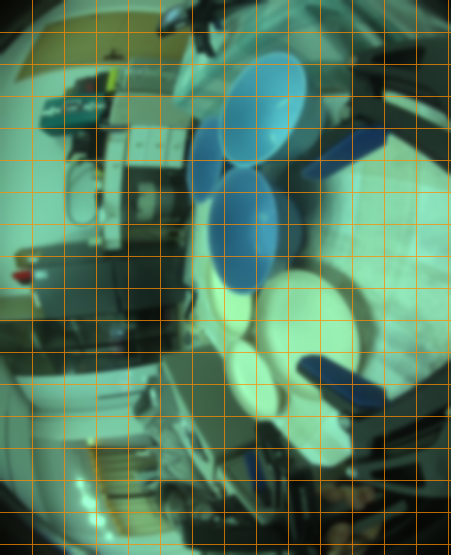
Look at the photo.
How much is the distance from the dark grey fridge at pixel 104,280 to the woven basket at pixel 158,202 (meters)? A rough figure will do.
approx 0.8 m
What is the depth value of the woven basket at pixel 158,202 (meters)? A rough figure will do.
1.6 m from the camera.
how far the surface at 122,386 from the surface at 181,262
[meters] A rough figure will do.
Approximately 1.7 m.
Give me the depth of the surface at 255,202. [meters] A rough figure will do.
I'd estimate 0.3 m.
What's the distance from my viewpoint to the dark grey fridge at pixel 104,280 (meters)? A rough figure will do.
The camera is 1.5 m from the dark grey fridge at pixel 104,280.
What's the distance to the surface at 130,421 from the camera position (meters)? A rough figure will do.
The camera is 1.9 m from the surface at 130,421.
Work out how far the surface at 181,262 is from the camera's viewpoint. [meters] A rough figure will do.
The camera is 1.8 m from the surface at 181,262.
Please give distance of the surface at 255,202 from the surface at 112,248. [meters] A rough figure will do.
About 1.6 m.
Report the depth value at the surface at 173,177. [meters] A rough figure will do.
1.6 m or so.
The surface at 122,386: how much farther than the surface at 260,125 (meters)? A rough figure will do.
Roughly 1.7 m.
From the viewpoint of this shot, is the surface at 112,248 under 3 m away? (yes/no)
Yes.
